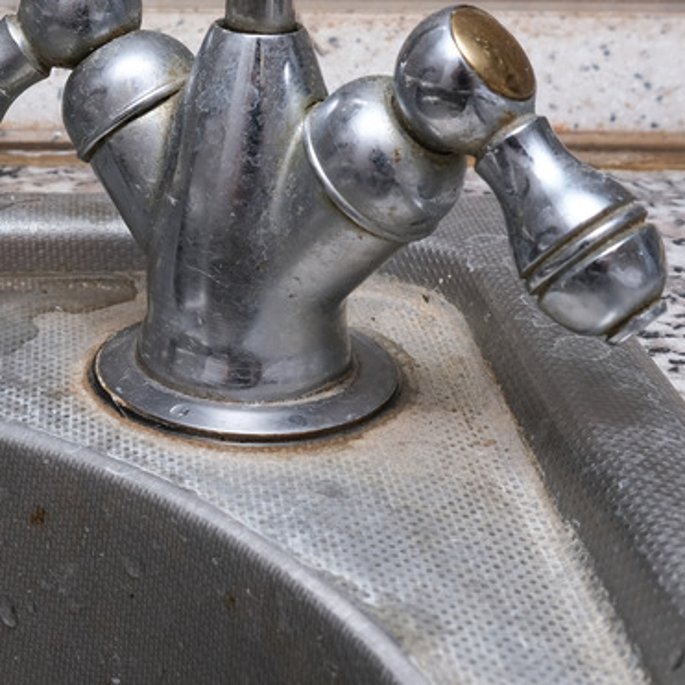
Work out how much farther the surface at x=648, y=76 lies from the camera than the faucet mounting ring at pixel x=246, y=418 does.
114 millimeters

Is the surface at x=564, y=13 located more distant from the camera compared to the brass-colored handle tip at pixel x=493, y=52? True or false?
true

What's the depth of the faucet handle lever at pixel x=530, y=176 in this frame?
317 millimeters

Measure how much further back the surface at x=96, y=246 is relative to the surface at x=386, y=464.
72 millimeters

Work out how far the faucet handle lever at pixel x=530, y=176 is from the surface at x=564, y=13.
168 millimeters

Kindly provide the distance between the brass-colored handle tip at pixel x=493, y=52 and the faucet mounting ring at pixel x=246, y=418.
86 millimeters

